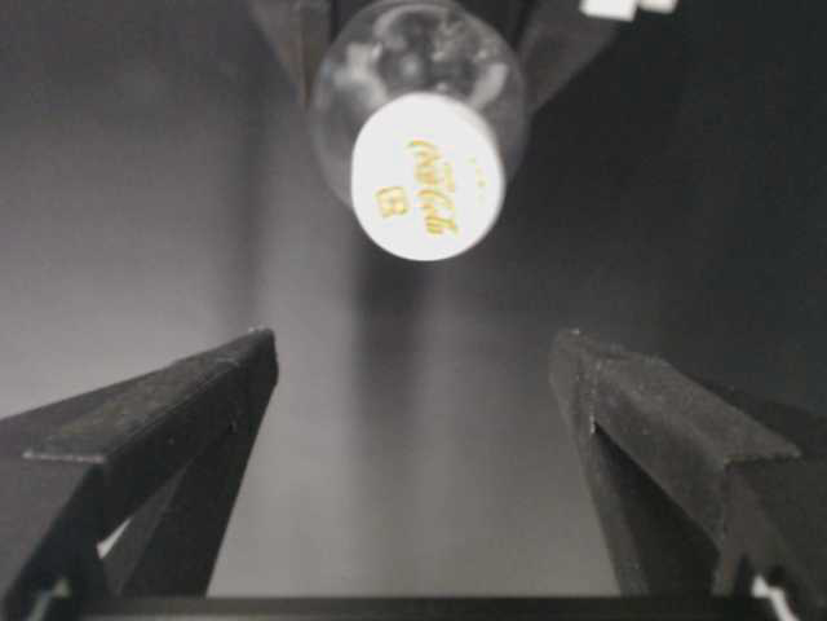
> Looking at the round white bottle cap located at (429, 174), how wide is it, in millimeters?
32 mm.
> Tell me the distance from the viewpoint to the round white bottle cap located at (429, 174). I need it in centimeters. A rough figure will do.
17 cm.
